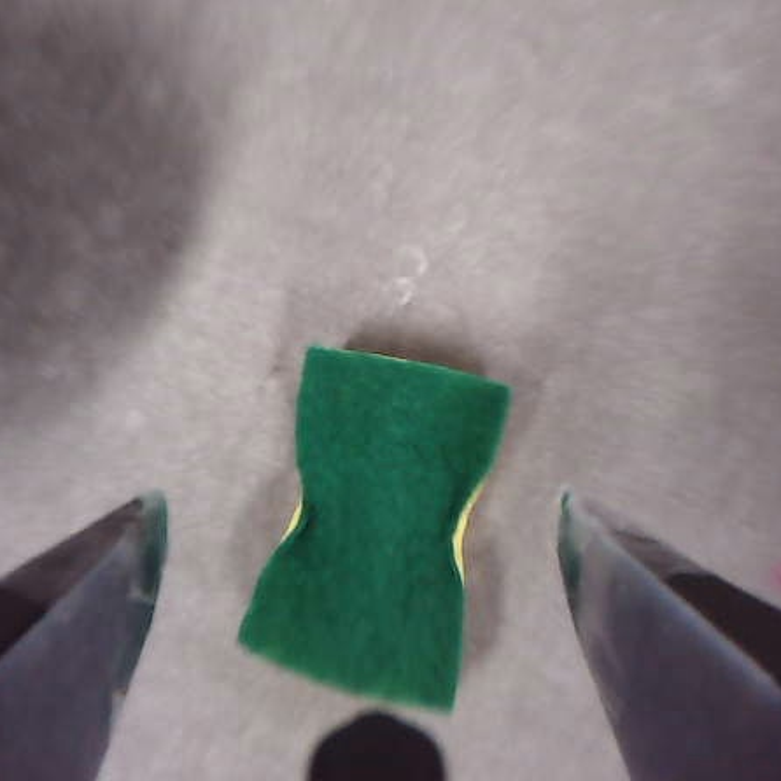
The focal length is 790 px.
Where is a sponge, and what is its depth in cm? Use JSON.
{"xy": [356, 606], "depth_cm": 23.8}
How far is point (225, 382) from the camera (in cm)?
29.1
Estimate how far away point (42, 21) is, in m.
0.331
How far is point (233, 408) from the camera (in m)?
0.289
